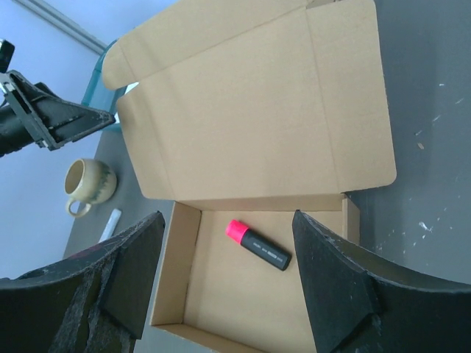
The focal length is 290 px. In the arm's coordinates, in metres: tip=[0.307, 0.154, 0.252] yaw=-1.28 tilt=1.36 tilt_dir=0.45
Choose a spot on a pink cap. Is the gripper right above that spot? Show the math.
Pink cap: at (236, 229)
Spot straight below the gripper: (355, 268)
Offset right in the image: about -0.148 m
Offset up in the image: about 0.063 m
Image right, in the arm's axes = (cos(yaw), sin(yaw)) = (cos(-1.28), sin(-1.28)) = (0.287, -0.958)
Image up, in the arm's axes = (-sin(yaw), cos(yaw)) = (0.958, 0.287)
Move = offset right * image right + offset up * image up = -0.148 * (0.287, -0.958) + 0.063 * (0.958, 0.287) = (0.018, 0.160) m
Goal = tip + move = (0.307, 0.154) + (0.018, 0.160) = (0.325, 0.314) m
Length of the move = sqrt(0.018^2 + 0.160^2) = 0.161 m
Lined up (within 0.02 m)? 0.161 >= 0.02, so no
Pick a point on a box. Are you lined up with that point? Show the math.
Box: at (254, 117)
Spot straight below the gripper: (355, 268)
Offset right in the image: about -0.050 m
Offset up in the image: about 0.153 m
Image right, in the arm's axes = (cos(yaw), sin(yaw)) = (cos(-1.28), sin(-1.28)) = (0.287, -0.958)
Image up, in the arm's axes = (-sin(yaw), cos(yaw)) = (0.958, 0.287)
Move = offset right * image right + offset up * image up = -0.050 * (0.287, -0.958) + 0.153 * (0.958, 0.287) = (0.132, 0.092) m
Goal = tip + move = (0.307, 0.154) + (0.132, 0.092) = (0.439, 0.246) m
Length of the move = sqrt(0.132^2 + 0.092^2) = 0.161 m
Lined up (within 0.02 m)? 0.161 >= 0.02, so no
